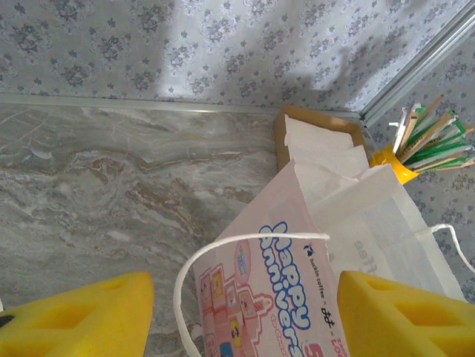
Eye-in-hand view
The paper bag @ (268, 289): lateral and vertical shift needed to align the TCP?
2.0 cm right and 11.3 cm down.
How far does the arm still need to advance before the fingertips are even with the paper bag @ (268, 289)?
10.8 cm more.
